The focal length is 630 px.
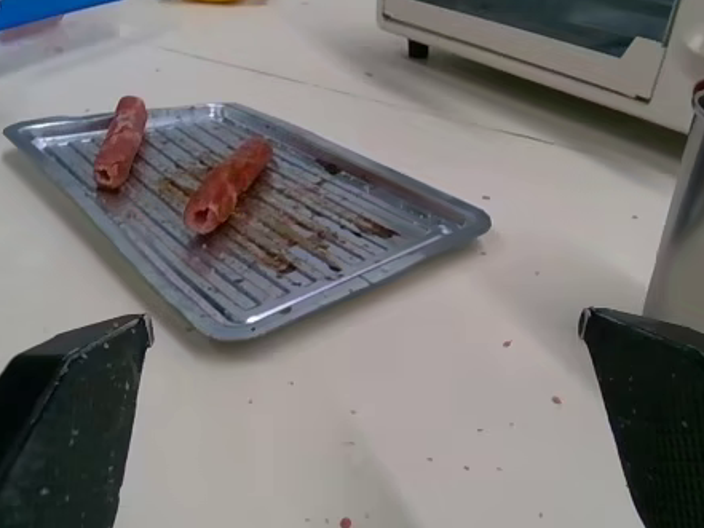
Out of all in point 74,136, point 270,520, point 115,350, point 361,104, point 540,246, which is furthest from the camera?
point 361,104

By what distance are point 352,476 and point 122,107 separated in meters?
0.262

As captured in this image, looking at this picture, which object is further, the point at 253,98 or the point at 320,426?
the point at 253,98

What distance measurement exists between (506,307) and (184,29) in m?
0.495

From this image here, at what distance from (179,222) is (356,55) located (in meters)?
0.334

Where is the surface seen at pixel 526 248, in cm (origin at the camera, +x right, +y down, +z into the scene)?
(7.5, -0.7, 27.5)

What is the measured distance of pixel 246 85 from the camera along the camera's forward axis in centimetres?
46.6

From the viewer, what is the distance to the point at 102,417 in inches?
3.16

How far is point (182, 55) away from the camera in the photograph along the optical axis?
528 millimetres

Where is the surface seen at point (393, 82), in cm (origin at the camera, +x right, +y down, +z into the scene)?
(3.1, -13.7, 48.4)

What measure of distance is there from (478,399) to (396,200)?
132mm

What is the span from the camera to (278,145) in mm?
357

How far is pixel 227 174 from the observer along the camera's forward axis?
11.11 inches

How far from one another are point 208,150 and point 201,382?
183 millimetres

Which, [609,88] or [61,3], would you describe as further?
[61,3]

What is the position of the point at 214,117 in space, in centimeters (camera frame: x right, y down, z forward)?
(-8.5, -9.0, 39.1)

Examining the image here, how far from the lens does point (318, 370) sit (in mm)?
198

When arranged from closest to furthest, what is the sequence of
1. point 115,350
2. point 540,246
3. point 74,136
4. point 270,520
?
point 115,350
point 270,520
point 540,246
point 74,136

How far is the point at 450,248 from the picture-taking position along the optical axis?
0.257 meters

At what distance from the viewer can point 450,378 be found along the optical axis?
199 mm

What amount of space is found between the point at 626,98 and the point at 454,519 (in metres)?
0.295

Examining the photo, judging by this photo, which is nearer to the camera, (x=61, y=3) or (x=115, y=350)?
(x=115, y=350)

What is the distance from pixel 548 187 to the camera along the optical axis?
331 millimetres
